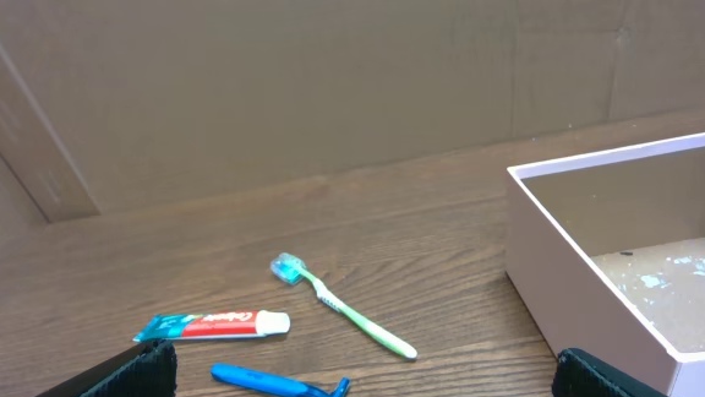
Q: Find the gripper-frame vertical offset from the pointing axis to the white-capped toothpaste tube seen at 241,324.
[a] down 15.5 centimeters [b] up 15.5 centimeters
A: [a] down 15.5 centimeters
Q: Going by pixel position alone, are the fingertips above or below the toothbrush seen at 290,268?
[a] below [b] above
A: [a] below
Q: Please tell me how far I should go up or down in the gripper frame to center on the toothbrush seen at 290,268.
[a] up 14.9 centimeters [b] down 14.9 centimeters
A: [b] down 14.9 centimeters
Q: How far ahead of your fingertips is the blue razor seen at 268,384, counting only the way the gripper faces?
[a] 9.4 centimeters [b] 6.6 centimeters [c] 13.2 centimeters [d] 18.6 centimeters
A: [c] 13.2 centimeters
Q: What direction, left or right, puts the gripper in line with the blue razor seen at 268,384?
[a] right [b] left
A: [b] left
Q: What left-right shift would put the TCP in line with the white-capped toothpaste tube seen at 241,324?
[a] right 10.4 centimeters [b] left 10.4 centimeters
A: [b] left 10.4 centimeters
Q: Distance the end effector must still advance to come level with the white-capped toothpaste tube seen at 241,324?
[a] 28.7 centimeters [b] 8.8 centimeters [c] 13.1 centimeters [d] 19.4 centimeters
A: [d] 19.4 centimeters
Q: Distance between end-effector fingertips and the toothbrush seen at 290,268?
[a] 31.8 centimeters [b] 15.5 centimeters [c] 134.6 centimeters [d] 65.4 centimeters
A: [a] 31.8 centimeters
